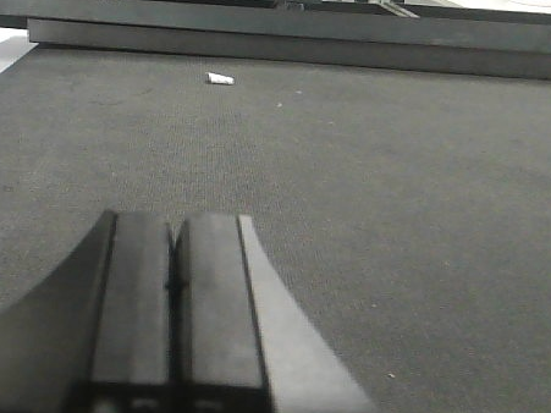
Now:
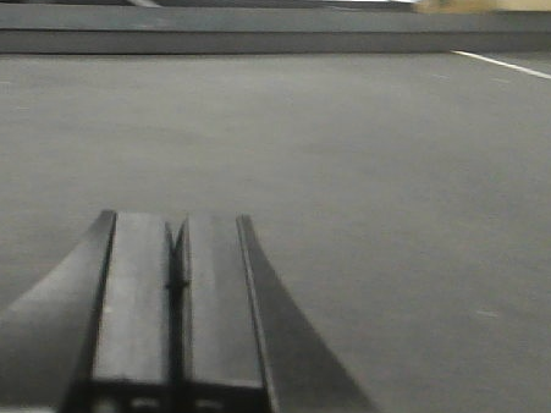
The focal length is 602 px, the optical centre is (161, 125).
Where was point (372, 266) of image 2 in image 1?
out of view
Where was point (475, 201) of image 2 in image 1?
out of view
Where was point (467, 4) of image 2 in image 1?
out of view
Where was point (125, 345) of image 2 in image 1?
moved
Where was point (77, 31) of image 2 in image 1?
[367, 42]
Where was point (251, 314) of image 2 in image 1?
on the gripper
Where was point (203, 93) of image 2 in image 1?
[530, 124]
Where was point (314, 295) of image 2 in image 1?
out of view
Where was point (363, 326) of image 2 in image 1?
out of view
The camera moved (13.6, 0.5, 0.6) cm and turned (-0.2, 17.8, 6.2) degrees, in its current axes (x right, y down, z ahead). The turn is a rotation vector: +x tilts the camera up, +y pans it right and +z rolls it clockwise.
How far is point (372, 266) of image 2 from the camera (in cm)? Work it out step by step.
In image 1: out of view, so can't triangulate
Depth by eye ≈ 41.9 cm
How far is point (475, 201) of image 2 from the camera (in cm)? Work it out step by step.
In image 1: out of view, so can't triangulate
Depth by eye ≈ 53.4 cm
